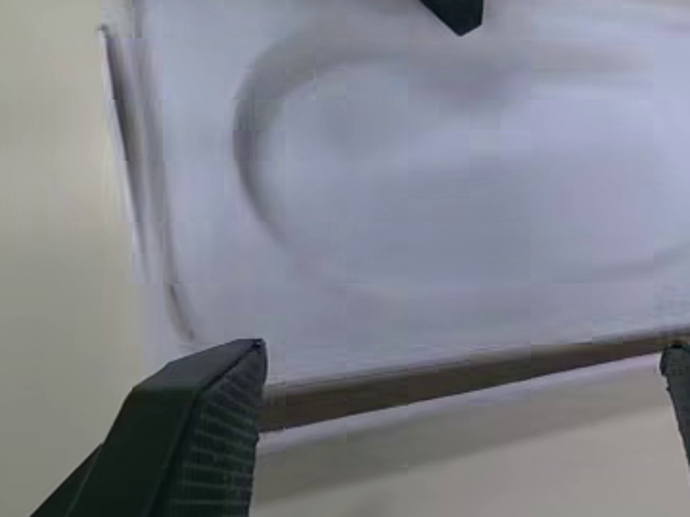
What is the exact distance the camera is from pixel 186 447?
0.228 feet

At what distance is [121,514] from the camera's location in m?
0.06

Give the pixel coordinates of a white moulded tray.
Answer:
(466,179)

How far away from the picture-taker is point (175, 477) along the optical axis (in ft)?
0.22

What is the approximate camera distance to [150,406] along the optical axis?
7.4cm

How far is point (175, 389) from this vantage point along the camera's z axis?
76 mm
